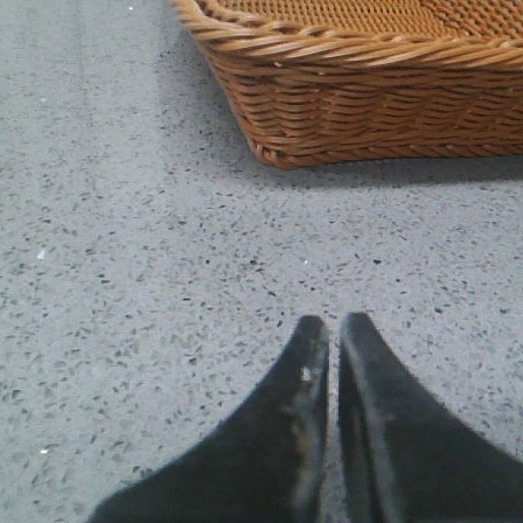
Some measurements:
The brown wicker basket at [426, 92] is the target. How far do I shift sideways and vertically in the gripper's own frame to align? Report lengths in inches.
Move 1.5 in right and 1.5 in up.

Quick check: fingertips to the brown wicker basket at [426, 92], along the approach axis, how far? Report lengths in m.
Something like 0.132 m.

